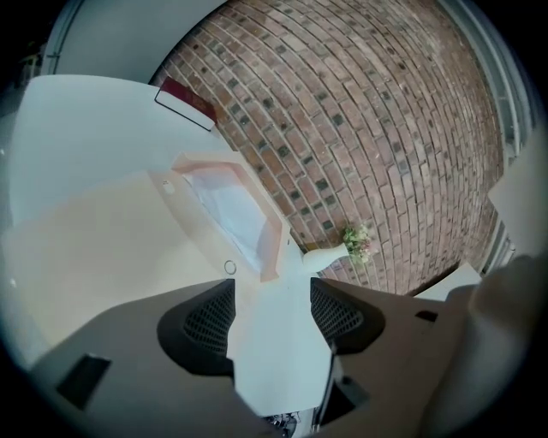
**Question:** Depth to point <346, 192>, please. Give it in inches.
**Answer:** Around 21.3 in.

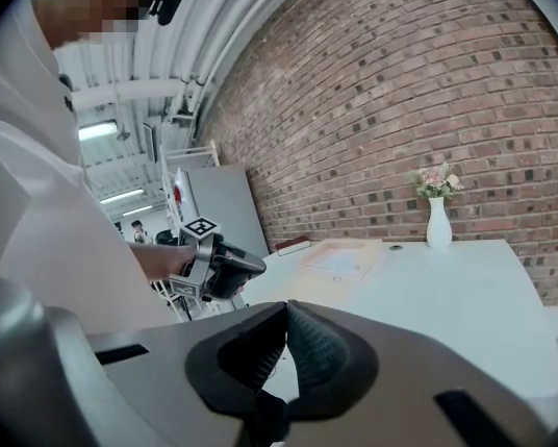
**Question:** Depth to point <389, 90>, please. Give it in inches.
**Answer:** Around 20.7 in.

